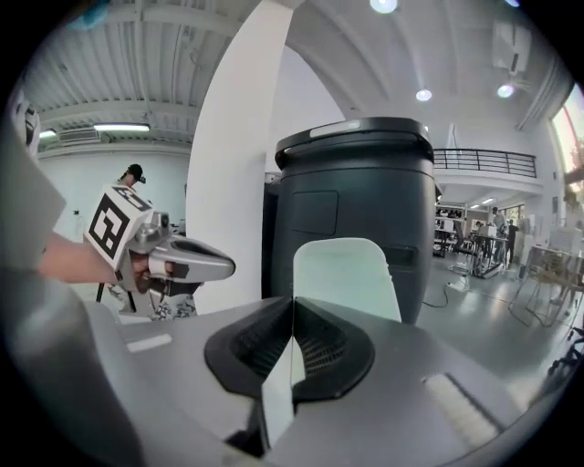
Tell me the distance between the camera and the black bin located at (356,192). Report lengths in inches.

13.0 inches

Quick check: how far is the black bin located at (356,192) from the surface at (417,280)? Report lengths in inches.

10.8 inches

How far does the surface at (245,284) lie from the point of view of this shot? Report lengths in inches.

17.9 inches

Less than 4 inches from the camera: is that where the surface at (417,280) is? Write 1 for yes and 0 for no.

0

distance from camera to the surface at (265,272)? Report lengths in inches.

21.6 inches

